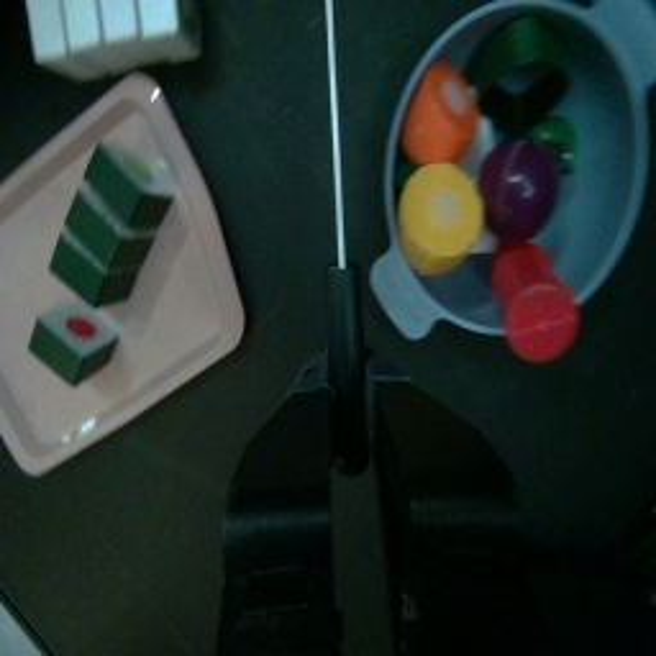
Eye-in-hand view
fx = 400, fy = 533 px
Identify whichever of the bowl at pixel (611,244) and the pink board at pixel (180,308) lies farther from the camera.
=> I think the pink board.
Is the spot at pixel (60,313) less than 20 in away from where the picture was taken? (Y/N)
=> Y.
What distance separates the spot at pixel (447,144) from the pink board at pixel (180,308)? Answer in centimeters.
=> Estimated: 18.5 cm.
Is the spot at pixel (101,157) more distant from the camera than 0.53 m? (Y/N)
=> N.
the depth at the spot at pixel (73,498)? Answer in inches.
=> The depth is 12.1 in.
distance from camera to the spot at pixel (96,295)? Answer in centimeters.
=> Somewhere near 24.0 cm.
